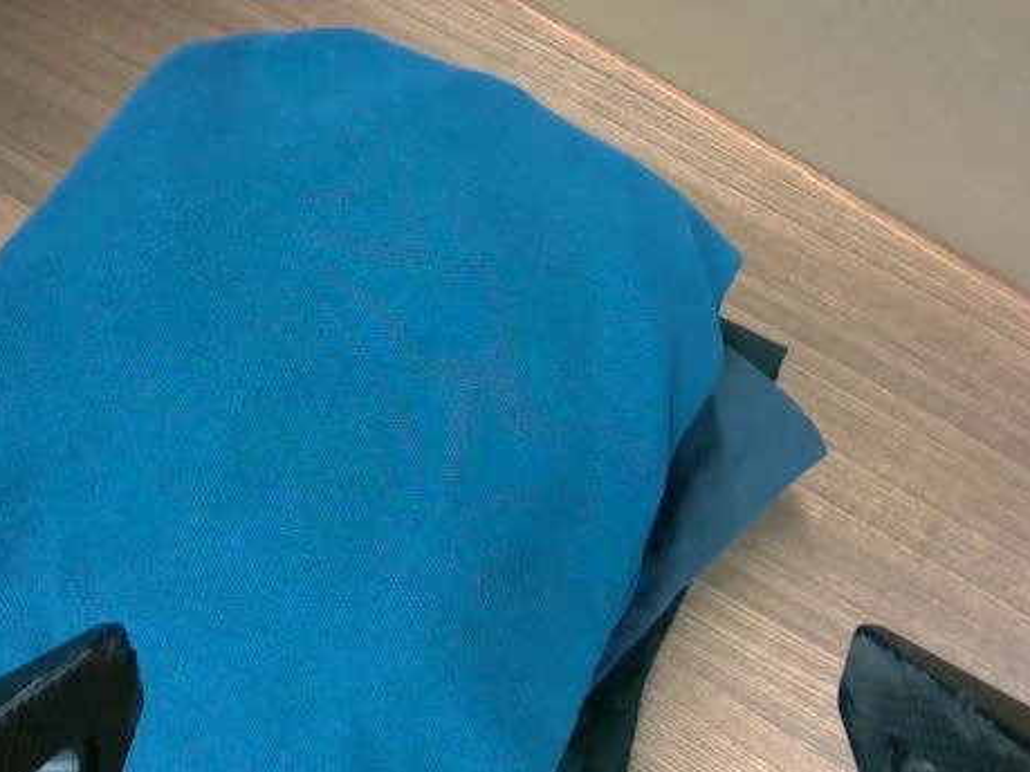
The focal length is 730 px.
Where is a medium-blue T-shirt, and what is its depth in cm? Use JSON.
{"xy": [317, 384], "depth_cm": 19.6}
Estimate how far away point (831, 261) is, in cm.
41.1
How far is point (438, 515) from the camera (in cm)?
18.8
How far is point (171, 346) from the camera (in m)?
0.197
